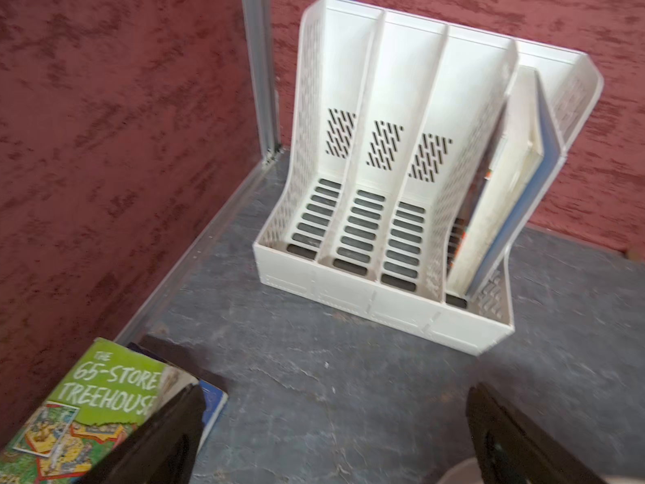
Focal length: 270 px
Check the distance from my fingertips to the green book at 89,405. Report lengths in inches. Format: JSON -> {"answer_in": 12.7}
